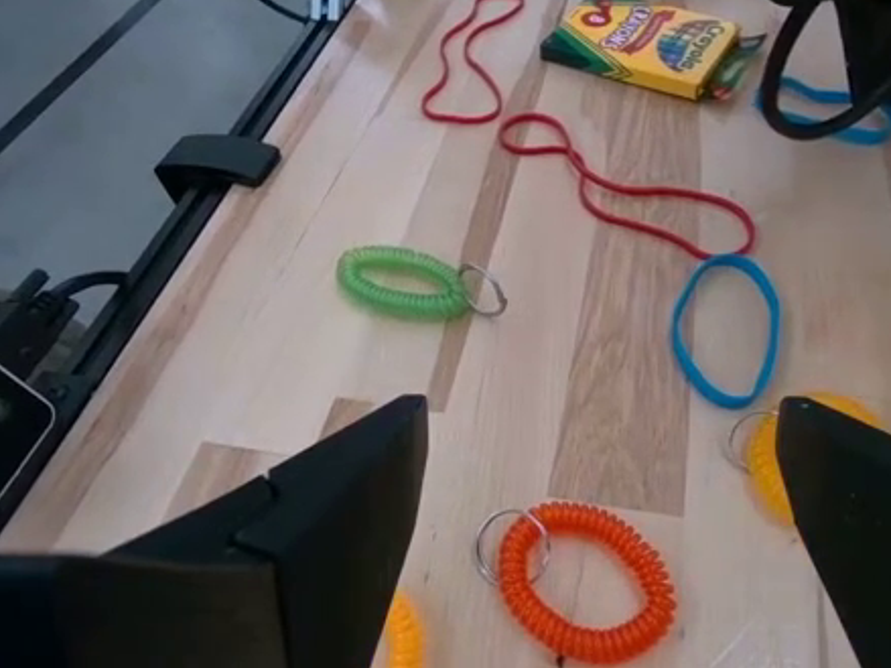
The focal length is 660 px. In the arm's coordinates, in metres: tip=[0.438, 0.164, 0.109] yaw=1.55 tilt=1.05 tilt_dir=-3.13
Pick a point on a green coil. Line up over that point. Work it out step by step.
Green coil: pixel (410, 305)
Where the gripper would land: (597, 620)
Error right in the picture ≈ -0.071 m
Error up in the picture ≈ 0.121 m
Picture right, in the arm's axes = (cos(yaw), sin(yaw)) = (cos(1.55), sin(1.55)) = (0.021, 1.000)
Picture up, in the arm's axes = (-sin(yaw), cos(yaw)) = (-1.000, 0.021)
Move = error right × picture right + error up × picture up = -0.071 × (0.021, 1.000) + 0.121 × (-1.000, 0.021) = (-0.122, -0.068) m
New position = tip + move = (0.438, 0.164) + (-0.122, -0.068) = (0.316, 0.096) m
Length of the move = √((-0.122)² + (-0.068)²) = 0.140 m
Lined up to begin with (within 0.02 m)? 0.140 ≥ 0.02, so no
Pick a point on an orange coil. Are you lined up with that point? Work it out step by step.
Orange coil: pixel (565, 632)
Where the gripper would land: (597, 620)
Error right in the picture ≈ -0.010 m
Error up in the picture ≈ -0.005 m
Picture right, in the arm's axes = (cos(yaw), sin(yaw)) = (cos(1.55), sin(1.55)) = (0.021, 1.000)
Picture up, in the arm's axes = (-sin(yaw), cos(yaw)) = (-1.000, 0.021)
Move = error right × picture right + error up × picture up = -0.010 × (0.021, 1.000) + (-0.005) × (-1.000, 0.021) = (0.005, -0.010) m
New position = tip + move = (0.438, 0.164) + (0.005, -0.010) = (0.443, 0.154) m
Length of the move = √(0.005² + (-0.010)²) = 0.011 m
Lined up (within 0.02 m)? 0.011 < 0.02, so yes
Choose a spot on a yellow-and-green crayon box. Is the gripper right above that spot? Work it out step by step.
Yellow-and-green crayon box: pixel (668, 49)
Where the gripper would land: (597, 620)
Error right in the picture ≈ 0.055 m
Error up in the picture ≈ 0.287 m
Picture right, in the arm's axes = (cos(yaw), sin(yaw)) = (cos(1.55), sin(1.55)) = (0.021, 1.000)
Picture up, in the arm's axes = (-sin(yaw), cos(yaw)) = (-1.000, 0.021)
Move = error right × picture right + error up × picture up = 0.055 × (0.021, 1.000) + 0.287 × (-1.000, 0.021) = (-0.286, 0.061) m
New position = tip + move = (0.438, 0.164) + (-0.286, 0.061) = (0.152, 0.225) m
Length of the move = √((-0.286)² + 0.061²) = 0.292 m
Lined up (within 0.02 m)? 0.292 ≥ 0.02, so no
